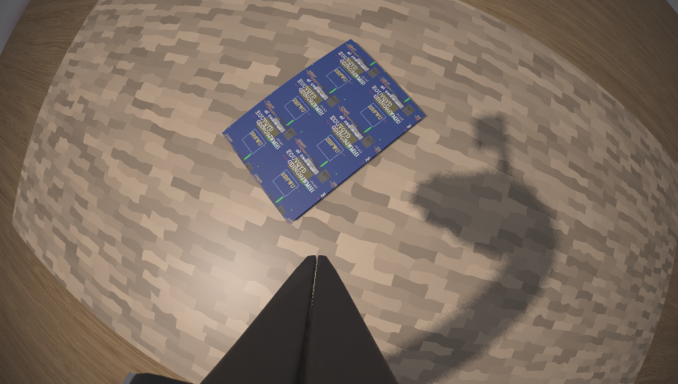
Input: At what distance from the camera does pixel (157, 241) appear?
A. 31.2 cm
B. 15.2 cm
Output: A.
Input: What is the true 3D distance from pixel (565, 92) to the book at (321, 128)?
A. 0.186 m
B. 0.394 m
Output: B.
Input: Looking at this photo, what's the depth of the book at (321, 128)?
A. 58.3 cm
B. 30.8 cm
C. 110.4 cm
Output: B.
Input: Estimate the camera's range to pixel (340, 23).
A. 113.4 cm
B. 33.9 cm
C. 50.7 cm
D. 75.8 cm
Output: B.
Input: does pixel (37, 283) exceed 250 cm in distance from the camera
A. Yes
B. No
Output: B.
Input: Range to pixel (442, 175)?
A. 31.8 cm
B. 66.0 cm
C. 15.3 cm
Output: A.
